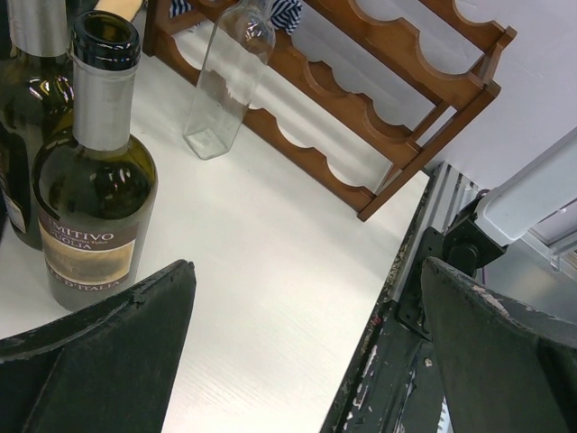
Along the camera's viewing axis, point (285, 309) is 469mm out.
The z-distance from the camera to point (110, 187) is 242mm.
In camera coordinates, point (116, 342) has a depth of 91mm.
